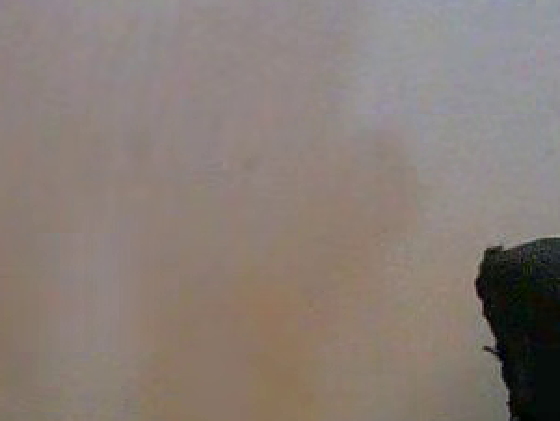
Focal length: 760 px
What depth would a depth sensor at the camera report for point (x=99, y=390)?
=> That's 44.7 cm.
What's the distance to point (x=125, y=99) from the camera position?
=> Close to 27.9 cm.
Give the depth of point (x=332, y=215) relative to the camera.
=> Looks like 28.3 cm.
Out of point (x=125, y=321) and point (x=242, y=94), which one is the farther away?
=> Point (x=125, y=321).
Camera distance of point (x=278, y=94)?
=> 25.3 cm.
